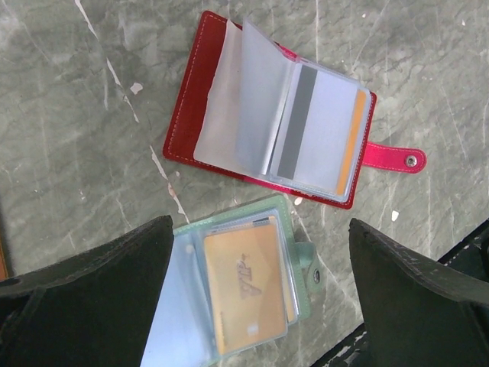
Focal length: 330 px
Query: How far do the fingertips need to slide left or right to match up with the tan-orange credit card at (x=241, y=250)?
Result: Left 1.7cm
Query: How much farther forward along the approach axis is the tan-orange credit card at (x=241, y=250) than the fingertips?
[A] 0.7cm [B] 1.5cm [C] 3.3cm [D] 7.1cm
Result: [C]
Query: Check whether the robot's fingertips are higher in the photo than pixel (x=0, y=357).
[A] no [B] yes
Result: [B]
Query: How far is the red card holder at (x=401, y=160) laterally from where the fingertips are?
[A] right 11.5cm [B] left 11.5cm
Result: [A]
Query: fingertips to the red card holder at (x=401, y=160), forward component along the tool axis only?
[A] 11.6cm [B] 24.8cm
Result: [A]
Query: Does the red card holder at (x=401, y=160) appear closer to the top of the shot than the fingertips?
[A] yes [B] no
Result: [A]
